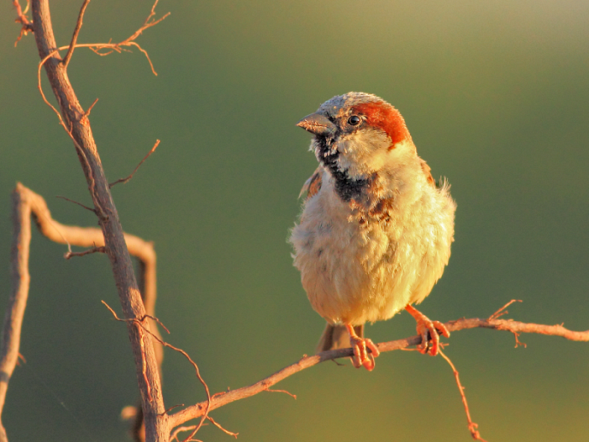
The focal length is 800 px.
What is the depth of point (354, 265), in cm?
31.5
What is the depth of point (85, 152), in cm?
22.3
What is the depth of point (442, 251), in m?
0.327
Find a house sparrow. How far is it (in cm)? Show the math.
Pixel: (369, 223)
Endpoints: (361, 92), (371, 367)
Size in pixels = sqrt((371 - 361)**2 + (367 - 92)**2) = 275 px
True size ~ 10.8 cm
Distance from the camera = focal length * true size / size in pixels = 800 * 10.8 / 275 = 31.4 cm
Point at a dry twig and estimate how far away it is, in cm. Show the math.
Pixel: (464, 401)
Endpoints: (441, 349), (481, 441)
Size in pixels = sqrt((481 - 441)**2 + (441 - 349)**2) = 100 px
True size ~ 3.6 cm
Distance from the camera = focal length * true size / size in pixels = 800 * 3.6 / 100 = 28.8 cm
